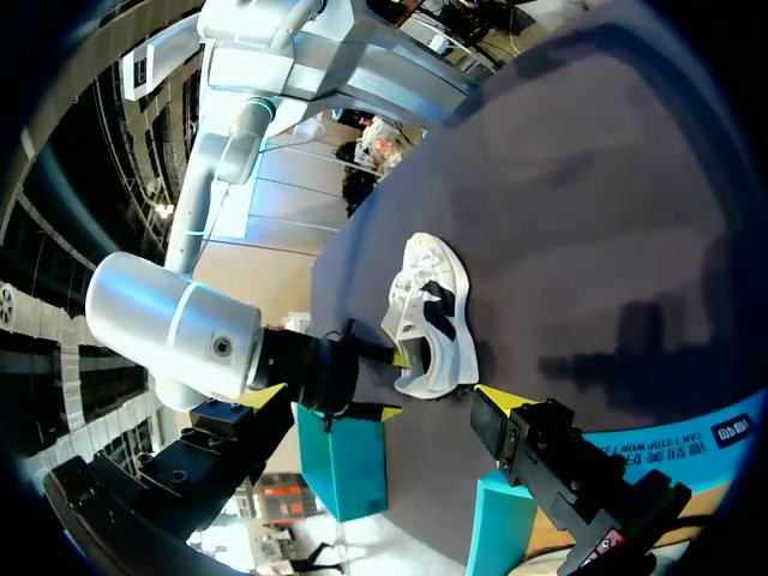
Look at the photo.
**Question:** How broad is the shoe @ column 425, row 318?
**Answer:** ~13.2 centimeters

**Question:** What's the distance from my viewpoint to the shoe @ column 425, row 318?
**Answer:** ~35.8 centimeters

